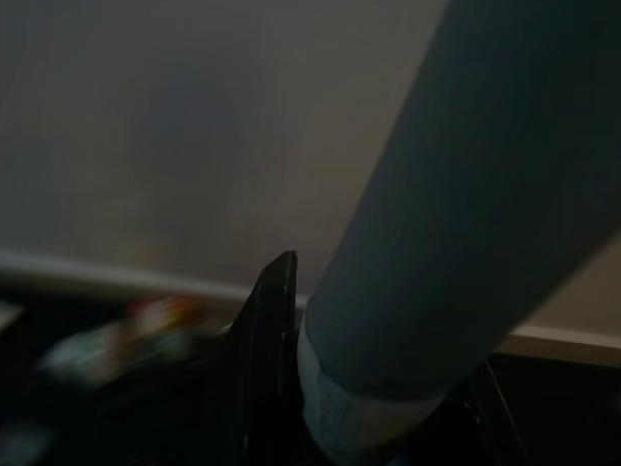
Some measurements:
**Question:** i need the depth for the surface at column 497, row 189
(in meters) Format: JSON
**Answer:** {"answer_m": 0.048}

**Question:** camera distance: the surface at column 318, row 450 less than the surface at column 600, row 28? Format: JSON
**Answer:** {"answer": false}

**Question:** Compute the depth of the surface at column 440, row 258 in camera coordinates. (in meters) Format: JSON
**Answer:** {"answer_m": 0.052}

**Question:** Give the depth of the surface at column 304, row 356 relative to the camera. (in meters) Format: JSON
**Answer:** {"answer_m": 0.063}

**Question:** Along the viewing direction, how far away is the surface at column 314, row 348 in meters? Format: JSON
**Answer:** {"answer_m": 0.061}

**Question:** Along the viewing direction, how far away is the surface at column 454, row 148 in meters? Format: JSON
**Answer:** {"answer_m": 0.049}

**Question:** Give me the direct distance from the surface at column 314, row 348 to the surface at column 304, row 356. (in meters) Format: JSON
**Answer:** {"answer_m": 0.003}

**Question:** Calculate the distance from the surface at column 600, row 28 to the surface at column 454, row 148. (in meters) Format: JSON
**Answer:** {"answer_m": 0.019}

